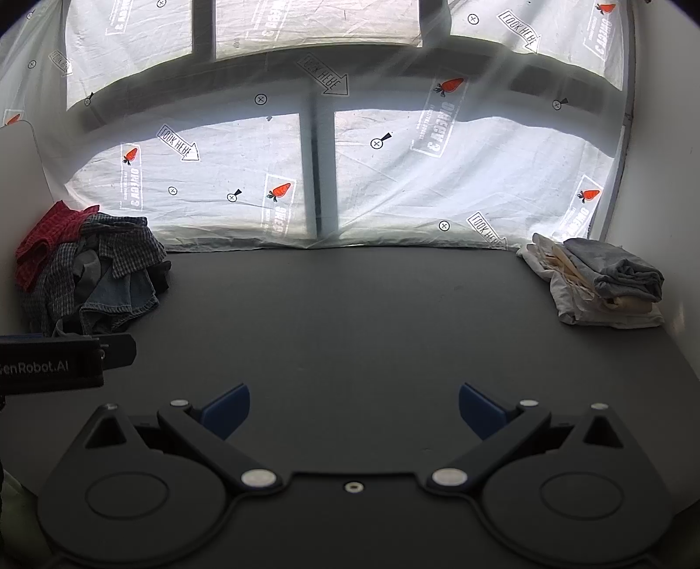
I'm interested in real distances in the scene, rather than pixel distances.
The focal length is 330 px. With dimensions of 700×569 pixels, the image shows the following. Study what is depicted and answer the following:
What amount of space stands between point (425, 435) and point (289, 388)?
210 mm

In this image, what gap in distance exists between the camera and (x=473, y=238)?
831mm

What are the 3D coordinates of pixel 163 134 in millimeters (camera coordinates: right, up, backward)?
(-502, 442, -651)

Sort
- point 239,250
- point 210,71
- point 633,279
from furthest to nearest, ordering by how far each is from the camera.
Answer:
point 239,250 > point 210,71 > point 633,279

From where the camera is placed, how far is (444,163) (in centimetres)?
71.1

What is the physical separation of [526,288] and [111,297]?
0.93 m

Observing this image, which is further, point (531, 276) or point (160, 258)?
point (531, 276)

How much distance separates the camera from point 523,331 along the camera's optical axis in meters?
0.57

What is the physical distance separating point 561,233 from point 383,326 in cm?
62.0

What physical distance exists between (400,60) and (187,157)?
1.880 feet

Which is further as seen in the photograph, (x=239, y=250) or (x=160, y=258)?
(x=239, y=250)

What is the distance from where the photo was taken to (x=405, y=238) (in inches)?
32.84

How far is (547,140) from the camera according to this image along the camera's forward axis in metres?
0.64

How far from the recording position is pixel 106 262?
0.57 m

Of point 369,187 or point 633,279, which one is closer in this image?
point 633,279

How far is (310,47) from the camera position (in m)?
0.55

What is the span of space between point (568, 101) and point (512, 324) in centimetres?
58.5

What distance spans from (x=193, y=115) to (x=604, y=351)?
1.06 meters

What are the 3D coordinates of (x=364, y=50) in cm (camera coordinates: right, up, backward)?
(1.6, 54.9, -54.6)

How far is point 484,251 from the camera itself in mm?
820

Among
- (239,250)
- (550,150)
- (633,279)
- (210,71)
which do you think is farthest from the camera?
(239,250)

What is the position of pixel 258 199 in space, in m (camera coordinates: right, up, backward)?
(-0.257, 0.273, -0.794)

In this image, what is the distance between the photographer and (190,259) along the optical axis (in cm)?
80.9
